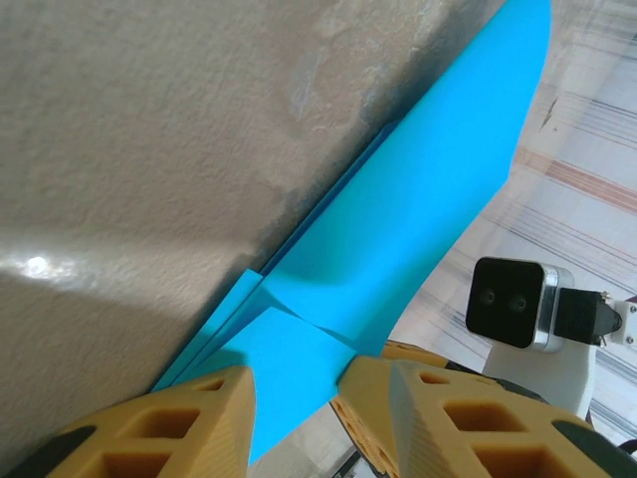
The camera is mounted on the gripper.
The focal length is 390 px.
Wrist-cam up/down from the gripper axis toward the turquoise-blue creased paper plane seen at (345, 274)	up
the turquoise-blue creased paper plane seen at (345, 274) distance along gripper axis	0.020m
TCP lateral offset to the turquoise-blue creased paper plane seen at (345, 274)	right by 0.007m
